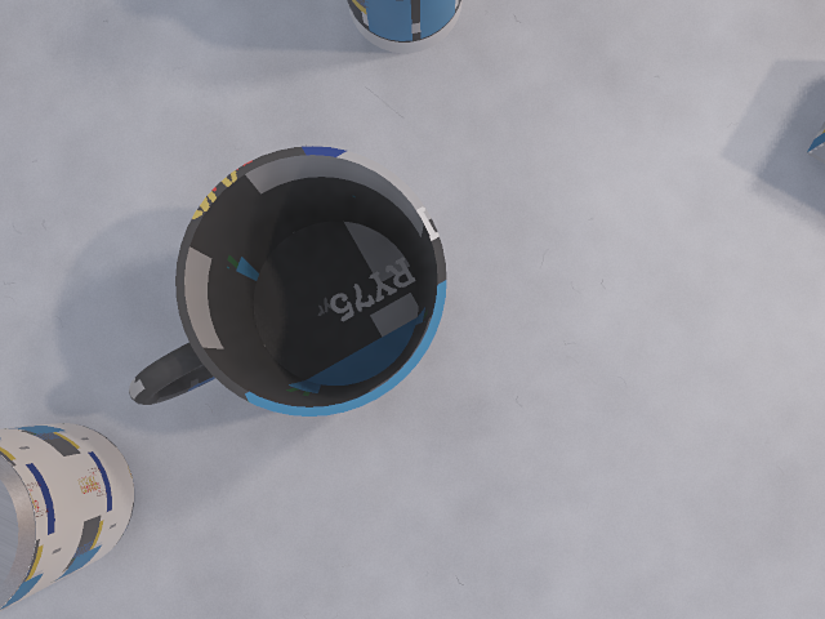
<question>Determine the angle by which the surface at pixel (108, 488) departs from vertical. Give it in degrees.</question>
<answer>roughly 0°</answer>
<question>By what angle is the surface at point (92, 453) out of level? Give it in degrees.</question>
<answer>roughly 90°</answer>
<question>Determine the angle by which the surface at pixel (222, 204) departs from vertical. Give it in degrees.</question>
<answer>roughly 2°</answer>
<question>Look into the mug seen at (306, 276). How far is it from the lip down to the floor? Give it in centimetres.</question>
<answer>roughly 9.7 centimeters</answer>
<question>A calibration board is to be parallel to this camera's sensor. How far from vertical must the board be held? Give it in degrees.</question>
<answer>roughly 85°</answer>
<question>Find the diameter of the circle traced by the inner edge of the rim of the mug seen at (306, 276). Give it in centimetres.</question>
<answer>roughly 9.0 centimeters</answer>
